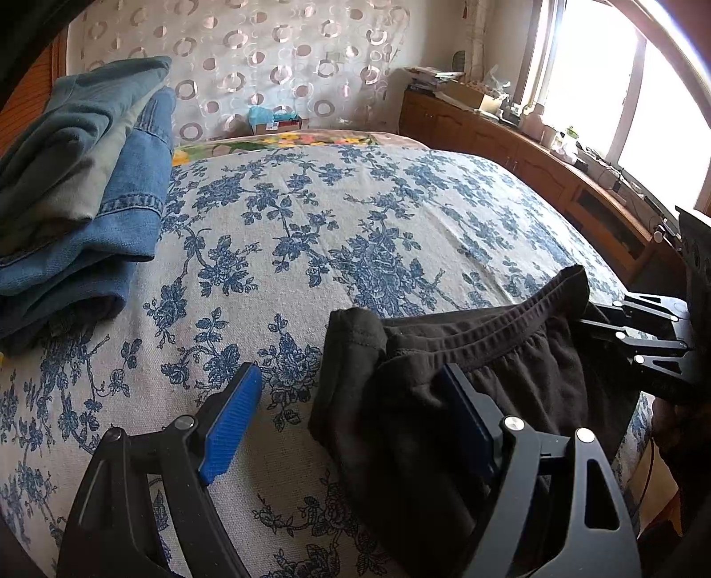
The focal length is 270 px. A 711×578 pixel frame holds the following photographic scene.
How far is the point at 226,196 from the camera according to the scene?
212 mm

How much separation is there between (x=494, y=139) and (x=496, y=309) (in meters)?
1.483

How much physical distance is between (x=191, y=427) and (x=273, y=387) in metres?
0.050

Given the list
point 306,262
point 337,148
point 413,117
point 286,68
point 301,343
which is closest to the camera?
point 301,343

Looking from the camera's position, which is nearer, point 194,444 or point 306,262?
point 194,444

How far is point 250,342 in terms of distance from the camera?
128 mm

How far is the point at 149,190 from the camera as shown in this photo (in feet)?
0.386

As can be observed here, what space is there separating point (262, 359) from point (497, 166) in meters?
0.470

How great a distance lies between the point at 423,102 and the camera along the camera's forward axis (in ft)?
4.872

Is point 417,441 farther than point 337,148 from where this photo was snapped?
No

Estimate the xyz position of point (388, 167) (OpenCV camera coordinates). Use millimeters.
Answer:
(45, -152, 286)

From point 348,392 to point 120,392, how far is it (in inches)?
4.50

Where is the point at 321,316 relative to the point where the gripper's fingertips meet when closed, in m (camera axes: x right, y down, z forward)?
(-0.014, -0.026, 0.013)

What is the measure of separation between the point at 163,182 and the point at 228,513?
18.1cm

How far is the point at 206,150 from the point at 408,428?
1.167 m

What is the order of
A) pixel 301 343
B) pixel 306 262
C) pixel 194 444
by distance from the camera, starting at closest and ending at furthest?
pixel 194 444
pixel 301 343
pixel 306 262

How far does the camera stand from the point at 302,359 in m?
0.127

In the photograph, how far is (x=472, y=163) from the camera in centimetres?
35.9

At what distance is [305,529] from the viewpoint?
0.253ft

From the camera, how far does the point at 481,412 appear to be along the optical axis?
2.94 inches

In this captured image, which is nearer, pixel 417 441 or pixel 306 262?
pixel 417 441

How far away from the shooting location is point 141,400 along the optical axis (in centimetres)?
9.7

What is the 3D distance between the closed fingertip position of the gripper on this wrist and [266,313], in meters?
0.052

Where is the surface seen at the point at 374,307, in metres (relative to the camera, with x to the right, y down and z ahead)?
(0.014, 0.004, 0.153)

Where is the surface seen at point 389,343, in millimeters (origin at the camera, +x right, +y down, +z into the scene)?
(16, 17, 106)

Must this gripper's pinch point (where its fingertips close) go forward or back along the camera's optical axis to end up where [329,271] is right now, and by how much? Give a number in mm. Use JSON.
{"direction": "forward", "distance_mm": 36}

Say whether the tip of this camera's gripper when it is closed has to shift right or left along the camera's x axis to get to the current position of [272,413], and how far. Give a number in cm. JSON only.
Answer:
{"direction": "left", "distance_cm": 3.2}
